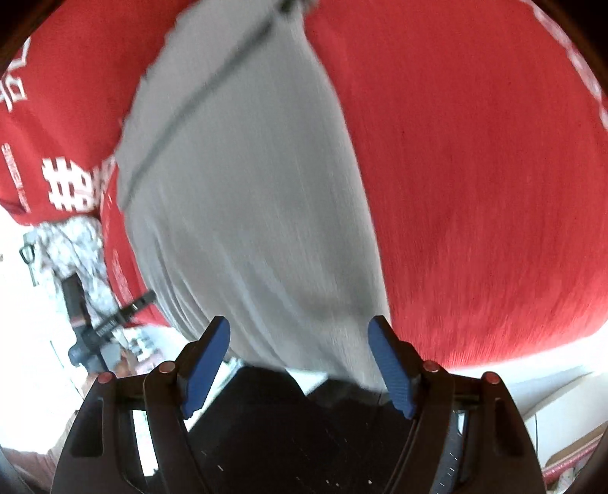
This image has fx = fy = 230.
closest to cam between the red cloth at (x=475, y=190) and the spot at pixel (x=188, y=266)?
the red cloth at (x=475, y=190)
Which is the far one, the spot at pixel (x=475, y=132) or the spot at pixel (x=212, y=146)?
the spot at pixel (x=212, y=146)
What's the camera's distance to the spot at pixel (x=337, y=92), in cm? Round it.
10 cm
